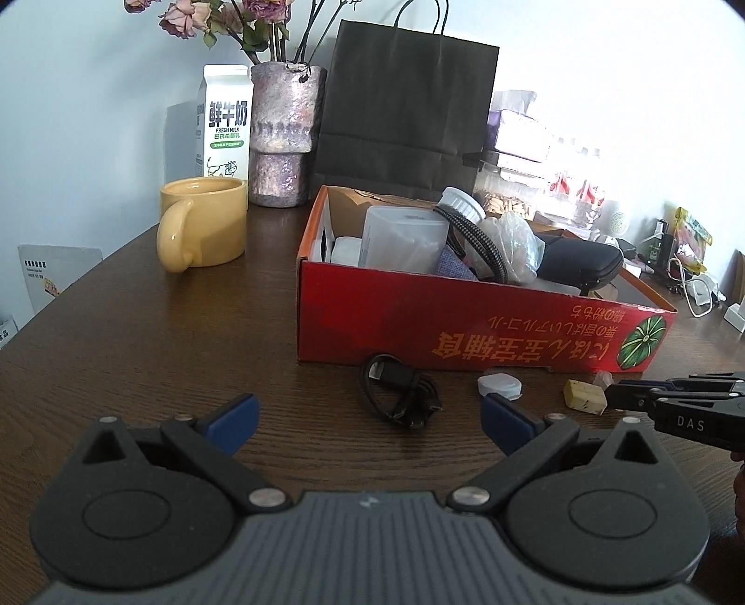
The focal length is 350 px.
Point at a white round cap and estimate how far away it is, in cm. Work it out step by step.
Location: (459, 200)
Endpoints: (442, 194), (485, 216)
Apparent span = √((485 - 442)² + (216 - 194)²) = 48 px
True span ≈ 3.9 cm
Distance = focal length × true span / apparent span = 350 × 3.9 / 48 = 28.4 cm
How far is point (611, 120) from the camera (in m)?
0.532
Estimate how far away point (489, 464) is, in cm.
16.8
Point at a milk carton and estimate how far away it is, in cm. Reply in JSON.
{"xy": [226, 91], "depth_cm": 39.1}
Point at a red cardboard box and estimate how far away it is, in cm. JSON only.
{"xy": [433, 322], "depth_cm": 20.8}
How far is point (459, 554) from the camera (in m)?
0.043
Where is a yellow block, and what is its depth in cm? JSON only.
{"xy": [580, 395], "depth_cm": 20.8}
